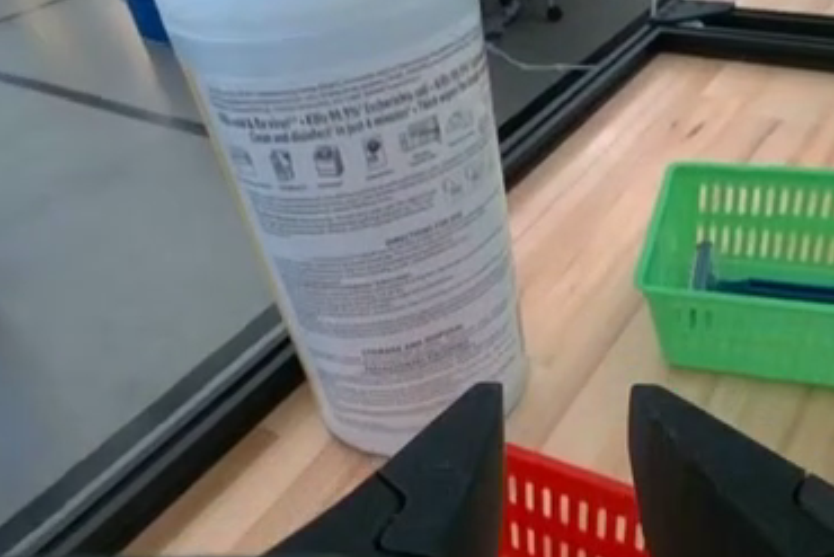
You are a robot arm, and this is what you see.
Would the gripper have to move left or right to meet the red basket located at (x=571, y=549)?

right

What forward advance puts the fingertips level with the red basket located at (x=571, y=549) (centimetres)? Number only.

11.8

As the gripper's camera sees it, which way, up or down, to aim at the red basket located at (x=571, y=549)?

down

